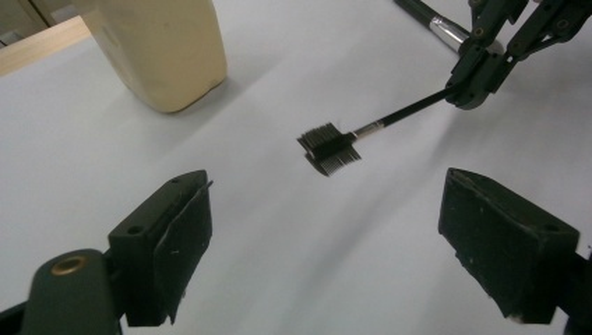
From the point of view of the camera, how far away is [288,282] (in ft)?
0.62

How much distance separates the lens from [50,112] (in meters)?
0.28

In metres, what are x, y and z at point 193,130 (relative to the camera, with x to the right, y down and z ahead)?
(-0.089, -0.032, 0.262)

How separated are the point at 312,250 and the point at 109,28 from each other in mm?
202

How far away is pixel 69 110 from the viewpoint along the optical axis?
0.28 meters

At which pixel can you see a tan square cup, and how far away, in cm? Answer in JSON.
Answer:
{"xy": [164, 48], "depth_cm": 22.0}

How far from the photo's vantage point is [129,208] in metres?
0.22

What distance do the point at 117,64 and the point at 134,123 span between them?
0.164ft

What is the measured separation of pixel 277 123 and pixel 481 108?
186 mm

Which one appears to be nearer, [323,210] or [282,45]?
[323,210]

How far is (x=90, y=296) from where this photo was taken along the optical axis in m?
0.05

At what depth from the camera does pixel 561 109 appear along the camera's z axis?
0.894 ft

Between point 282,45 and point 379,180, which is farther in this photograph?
point 282,45

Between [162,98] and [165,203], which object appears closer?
[165,203]

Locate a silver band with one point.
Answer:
(450, 34)

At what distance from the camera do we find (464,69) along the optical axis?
0.21m

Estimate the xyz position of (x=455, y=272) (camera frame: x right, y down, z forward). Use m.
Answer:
(0.102, 0.068, 0.191)

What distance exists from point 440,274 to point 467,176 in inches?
5.10

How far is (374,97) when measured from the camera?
0.930 feet
